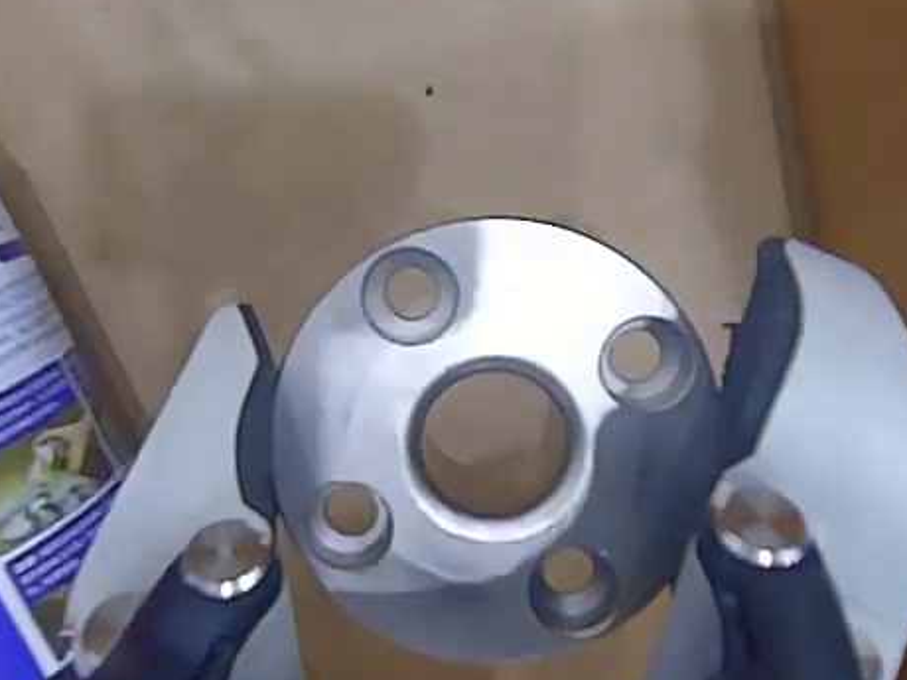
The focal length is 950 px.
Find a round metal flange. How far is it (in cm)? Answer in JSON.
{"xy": [529, 300], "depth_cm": 11.0}
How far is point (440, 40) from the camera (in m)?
0.190
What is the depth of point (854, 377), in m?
0.093
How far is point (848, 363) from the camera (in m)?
0.094
